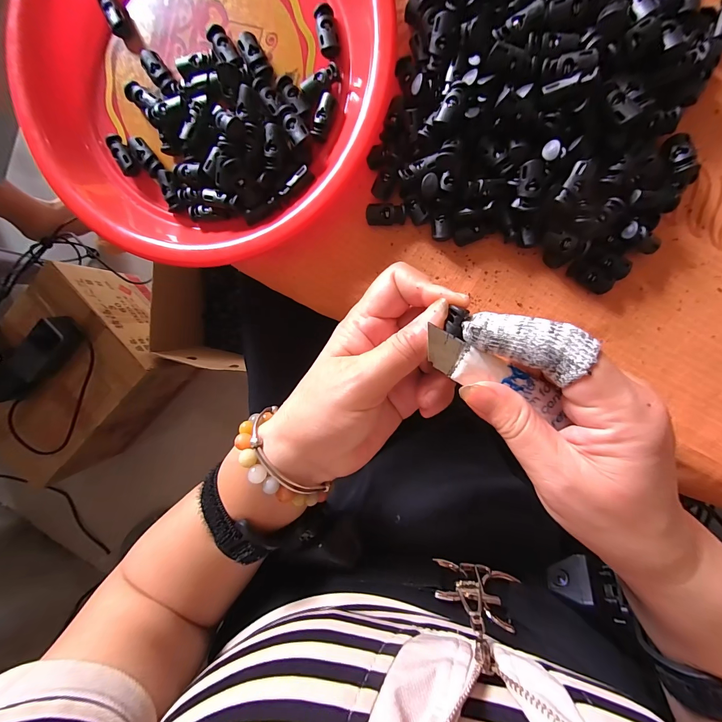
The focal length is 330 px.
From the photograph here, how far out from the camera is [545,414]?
16.4 centimetres

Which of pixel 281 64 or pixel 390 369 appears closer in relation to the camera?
pixel 390 369

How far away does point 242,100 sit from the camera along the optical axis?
21.2cm

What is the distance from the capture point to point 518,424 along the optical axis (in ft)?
0.487

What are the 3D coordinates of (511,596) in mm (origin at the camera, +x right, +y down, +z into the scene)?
(95, 149, 206)

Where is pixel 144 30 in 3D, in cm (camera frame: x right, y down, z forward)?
(-15.7, -23.9, 23.6)

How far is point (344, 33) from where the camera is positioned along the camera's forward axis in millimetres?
218

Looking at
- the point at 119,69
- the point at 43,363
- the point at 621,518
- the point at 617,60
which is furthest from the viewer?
the point at 43,363

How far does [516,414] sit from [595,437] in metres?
0.030

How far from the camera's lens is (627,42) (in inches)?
6.98

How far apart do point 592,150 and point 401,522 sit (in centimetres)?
27.9

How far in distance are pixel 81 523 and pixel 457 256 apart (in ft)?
3.850

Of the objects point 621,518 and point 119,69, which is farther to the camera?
point 119,69

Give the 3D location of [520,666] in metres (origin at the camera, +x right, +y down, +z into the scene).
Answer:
(0.070, 0.134, 0.143)

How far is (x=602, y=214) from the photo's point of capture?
0.199 m

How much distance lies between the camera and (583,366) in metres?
0.130

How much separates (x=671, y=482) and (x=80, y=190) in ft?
1.259

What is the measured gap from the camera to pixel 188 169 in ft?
0.747

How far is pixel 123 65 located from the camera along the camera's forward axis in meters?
0.239

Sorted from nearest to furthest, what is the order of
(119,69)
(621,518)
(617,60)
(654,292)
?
(621,518) → (617,60) → (654,292) → (119,69)

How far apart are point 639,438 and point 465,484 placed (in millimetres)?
170

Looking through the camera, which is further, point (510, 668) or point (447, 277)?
point (447, 277)

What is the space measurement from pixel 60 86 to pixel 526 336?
0.360m
